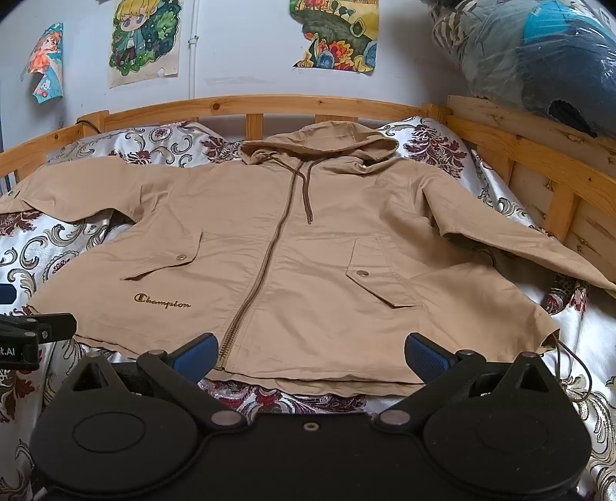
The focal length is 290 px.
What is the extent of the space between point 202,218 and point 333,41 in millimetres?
640

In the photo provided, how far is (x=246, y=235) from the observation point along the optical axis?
434 mm

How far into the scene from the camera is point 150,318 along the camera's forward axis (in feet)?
0.872

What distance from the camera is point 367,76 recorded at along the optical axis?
0.705 m

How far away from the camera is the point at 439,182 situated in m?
0.449

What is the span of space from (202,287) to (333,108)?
0.620 meters

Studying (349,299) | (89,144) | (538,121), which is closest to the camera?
(349,299)

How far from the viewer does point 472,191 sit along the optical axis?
1.668 ft

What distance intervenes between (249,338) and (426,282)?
219mm

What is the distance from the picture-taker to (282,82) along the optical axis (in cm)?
70.5

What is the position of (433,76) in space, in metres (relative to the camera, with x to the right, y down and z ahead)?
(0.377, -0.592, 0.694)

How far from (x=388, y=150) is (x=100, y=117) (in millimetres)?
840

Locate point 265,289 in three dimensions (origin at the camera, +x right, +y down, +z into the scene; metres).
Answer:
(-0.052, 0.025, 0.322)

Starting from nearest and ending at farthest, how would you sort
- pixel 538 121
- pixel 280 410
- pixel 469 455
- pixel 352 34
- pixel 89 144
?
1. pixel 469 455
2. pixel 280 410
3. pixel 538 121
4. pixel 89 144
5. pixel 352 34

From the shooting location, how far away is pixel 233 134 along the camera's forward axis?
735mm

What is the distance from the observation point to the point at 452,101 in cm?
67.4

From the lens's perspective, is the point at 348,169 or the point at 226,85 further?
the point at 226,85

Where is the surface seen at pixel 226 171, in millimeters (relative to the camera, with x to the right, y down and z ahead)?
(-185, -204, 578)

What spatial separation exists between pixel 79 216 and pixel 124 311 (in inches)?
11.05

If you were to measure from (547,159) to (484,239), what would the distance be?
301 mm

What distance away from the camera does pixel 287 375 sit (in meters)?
0.209

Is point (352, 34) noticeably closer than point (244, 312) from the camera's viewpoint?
No

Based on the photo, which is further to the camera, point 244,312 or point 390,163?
point 390,163
